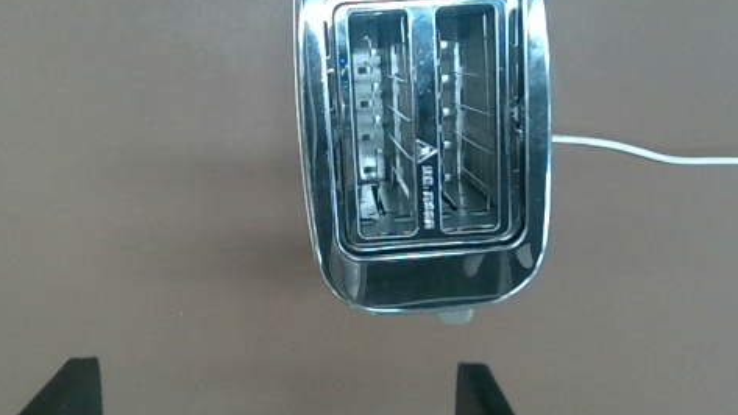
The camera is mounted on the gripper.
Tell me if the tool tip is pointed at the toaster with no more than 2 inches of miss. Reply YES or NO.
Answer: NO
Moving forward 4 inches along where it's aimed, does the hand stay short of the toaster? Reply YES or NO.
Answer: YES
